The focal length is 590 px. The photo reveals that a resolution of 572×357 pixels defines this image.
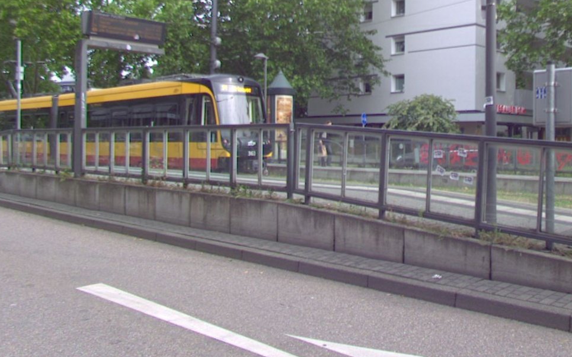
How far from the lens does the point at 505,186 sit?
14.4m

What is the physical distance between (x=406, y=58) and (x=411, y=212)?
37506 millimetres

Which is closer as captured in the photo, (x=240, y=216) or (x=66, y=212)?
(x=240, y=216)

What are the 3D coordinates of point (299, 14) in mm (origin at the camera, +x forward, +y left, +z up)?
(34689, -787, 9444)

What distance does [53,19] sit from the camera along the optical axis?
145 feet

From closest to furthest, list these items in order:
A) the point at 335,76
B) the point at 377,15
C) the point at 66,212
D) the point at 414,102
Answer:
the point at 66,212 → the point at 414,102 → the point at 377,15 → the point at 335,76

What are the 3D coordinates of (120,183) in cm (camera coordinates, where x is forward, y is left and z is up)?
(1080, 280, -7)

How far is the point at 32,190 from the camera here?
13.6 meters

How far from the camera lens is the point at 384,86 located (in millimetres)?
43452

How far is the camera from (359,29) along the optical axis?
45022 mm

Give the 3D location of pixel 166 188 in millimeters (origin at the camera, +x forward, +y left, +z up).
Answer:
(9524, 1797, -140)

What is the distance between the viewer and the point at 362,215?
6.47 meters

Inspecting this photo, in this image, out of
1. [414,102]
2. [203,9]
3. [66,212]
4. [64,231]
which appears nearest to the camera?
[64,231]

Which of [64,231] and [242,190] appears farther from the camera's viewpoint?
[64,231]

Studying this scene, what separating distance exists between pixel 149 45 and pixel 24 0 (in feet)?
105

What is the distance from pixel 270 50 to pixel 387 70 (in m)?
10.1

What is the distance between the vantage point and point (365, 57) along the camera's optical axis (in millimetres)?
38629

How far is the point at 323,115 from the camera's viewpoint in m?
48.5

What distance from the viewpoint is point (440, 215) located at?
5705 millimetres

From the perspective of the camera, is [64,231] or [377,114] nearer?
[64,231]

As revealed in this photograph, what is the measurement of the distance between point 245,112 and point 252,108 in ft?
1.47

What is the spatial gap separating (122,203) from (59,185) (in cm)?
271

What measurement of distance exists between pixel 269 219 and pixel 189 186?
7.67ft
